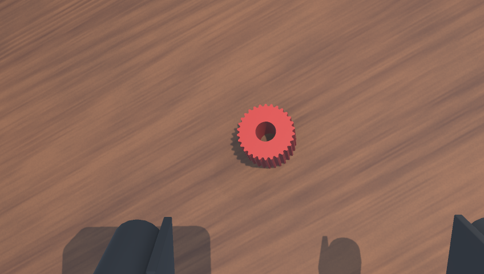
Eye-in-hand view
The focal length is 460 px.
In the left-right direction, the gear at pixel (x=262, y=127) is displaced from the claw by 0.6 centimeters left.
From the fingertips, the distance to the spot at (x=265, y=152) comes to 9.4 centimeters.
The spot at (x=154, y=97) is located 15.0 centimeters from the end effector's fingertips.
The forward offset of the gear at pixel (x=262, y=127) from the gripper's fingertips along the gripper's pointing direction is 10.6 centimeters.
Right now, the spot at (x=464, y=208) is 12.3 centimeters from the gripper tips.
